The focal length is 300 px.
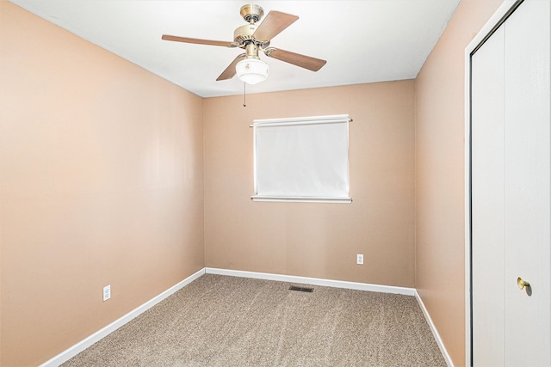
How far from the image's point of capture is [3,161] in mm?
1795

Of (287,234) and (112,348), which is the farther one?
(287,234)

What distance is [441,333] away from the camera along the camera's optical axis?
7.52 ft

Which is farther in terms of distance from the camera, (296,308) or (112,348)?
(296,308)

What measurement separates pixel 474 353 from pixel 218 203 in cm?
315

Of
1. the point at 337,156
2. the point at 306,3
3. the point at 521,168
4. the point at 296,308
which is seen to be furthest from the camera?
the point at 337,156

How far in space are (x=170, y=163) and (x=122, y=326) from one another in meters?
1.69

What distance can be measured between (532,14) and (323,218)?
111 inches

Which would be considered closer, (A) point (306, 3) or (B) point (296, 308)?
(A) point (306, 3)

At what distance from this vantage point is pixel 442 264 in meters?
2.29

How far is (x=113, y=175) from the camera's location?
2.62 m

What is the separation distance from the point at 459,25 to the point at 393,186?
1.87m

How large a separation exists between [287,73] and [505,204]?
2.37m

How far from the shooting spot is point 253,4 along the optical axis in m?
1.79

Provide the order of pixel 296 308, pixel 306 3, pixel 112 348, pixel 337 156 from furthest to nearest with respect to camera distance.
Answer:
pixel 337 156, pixel 296 308, pixel 112 348, pixel 306 3

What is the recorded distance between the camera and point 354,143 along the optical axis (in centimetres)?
353

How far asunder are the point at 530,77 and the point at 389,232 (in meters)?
2.53

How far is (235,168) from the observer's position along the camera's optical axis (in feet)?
13.1

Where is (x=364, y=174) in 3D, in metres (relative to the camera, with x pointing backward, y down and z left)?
(-3.51, -0.11, -1.05)

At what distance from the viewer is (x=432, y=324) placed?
2543mm

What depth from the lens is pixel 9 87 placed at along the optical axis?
1.82m

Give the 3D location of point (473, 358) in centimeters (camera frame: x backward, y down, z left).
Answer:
(-171, 101, -114)

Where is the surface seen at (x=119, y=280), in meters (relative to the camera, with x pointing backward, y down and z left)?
(-2.70, 0.89, 1.42)
